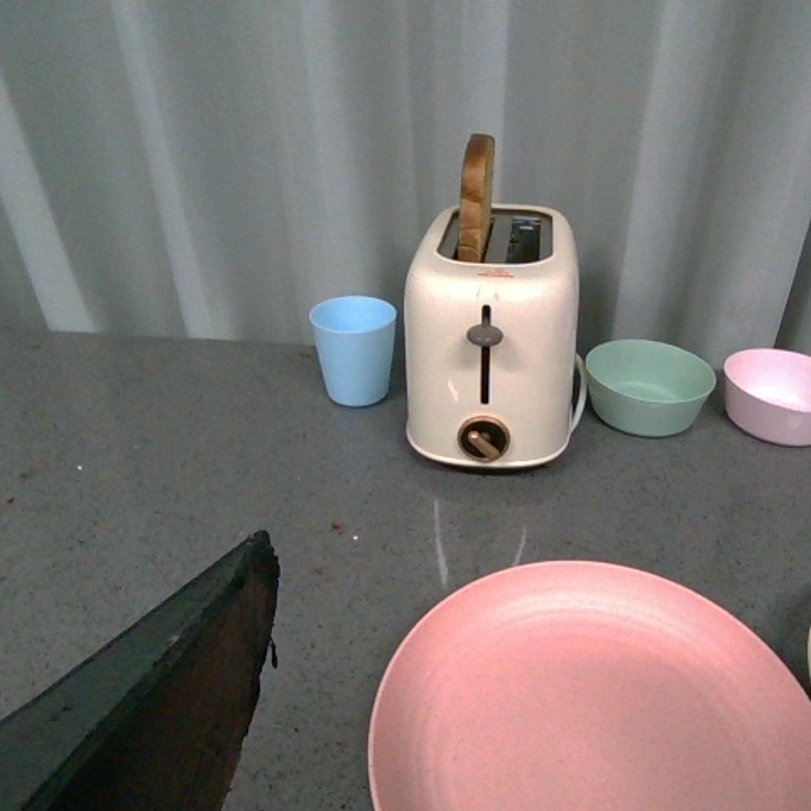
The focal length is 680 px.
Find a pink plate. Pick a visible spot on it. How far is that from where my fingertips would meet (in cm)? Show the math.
Where the fingertips would meet: pixel (550, 558), depth: about 10.2 cm
Pink plate: pixel (604, 691), depth: about 38.5 cm
Forward = object depth - fingertip depth = 38.5 - 10.2 = 28.3 cm
Right of the fingertips: about 5.6 cm
Down from the fingertips: about 13.7 cm
Distance = sqrt(forward^2 + right^2 + down^2) = sqrt(28.3^2 + 5.6^2 + 13.7^2) = 31.9 cm
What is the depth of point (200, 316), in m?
0.733
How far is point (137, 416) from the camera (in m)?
0.620
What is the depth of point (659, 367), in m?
0.688
